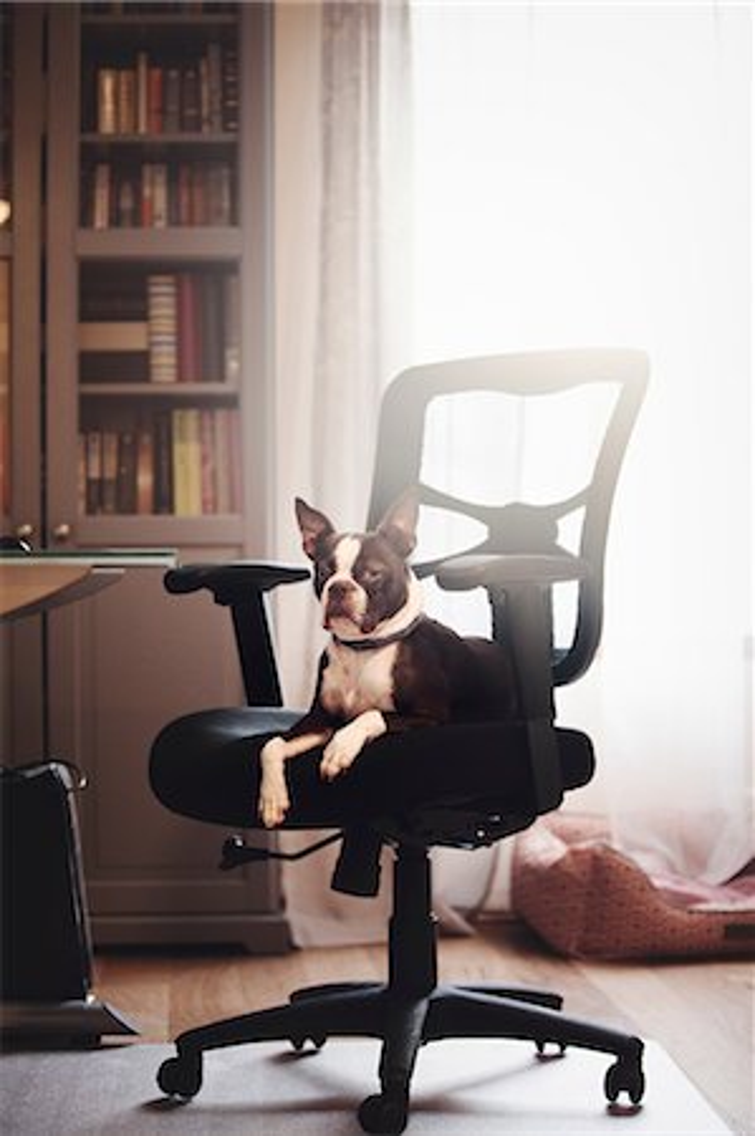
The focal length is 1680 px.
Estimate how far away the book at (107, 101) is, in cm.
354.3
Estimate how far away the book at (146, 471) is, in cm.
354.9
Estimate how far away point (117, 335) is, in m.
3.561
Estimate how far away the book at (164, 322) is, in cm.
358.4
